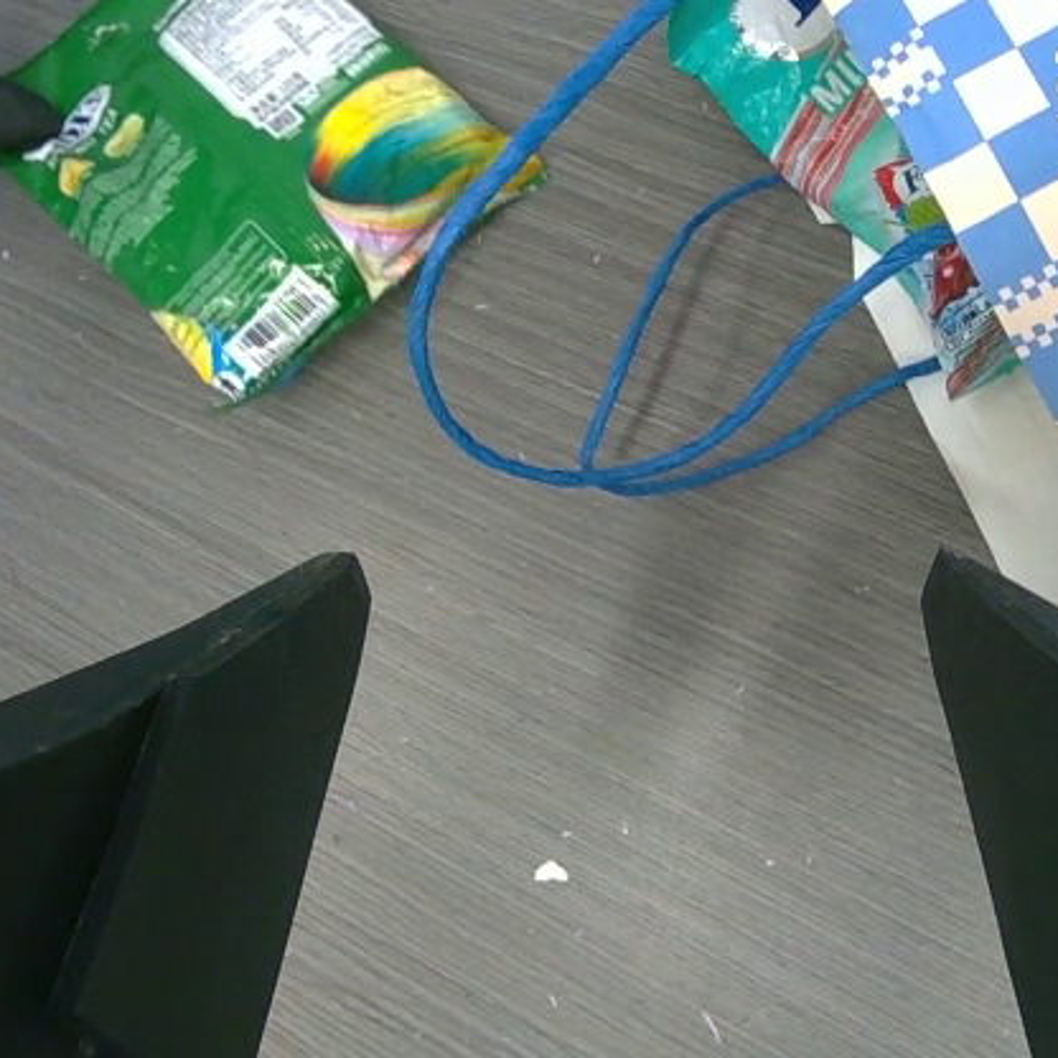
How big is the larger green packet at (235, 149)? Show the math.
True span: about 12.5 cm
Edge pixels: (110, 271), (370, 20)
Apparent span = sqrt((370 - 110)^2 + (271 - 20)^2) = 361 px
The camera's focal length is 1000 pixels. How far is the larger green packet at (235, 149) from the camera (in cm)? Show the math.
Depth = focal length * true span / apparent span = 1000 * 12.5 / 361 = 34.6 cm
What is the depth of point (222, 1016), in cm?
10.3
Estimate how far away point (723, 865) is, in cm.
29.9
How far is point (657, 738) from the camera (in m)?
0.308
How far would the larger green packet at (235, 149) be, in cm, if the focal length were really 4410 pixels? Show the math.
Depth = focal length * true span / apparent span = 4410 * 12.5 / 361 = 152.7 cm
